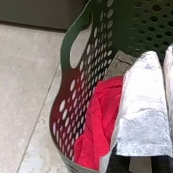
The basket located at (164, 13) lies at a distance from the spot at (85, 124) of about 0.28 meters.
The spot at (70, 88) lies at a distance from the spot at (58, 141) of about 0.09 meters.
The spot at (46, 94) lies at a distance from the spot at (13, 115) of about 0.09 meters.
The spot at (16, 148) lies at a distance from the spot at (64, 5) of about 0.35 meters.
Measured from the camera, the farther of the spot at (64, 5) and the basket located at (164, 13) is the spot at (64, 5).
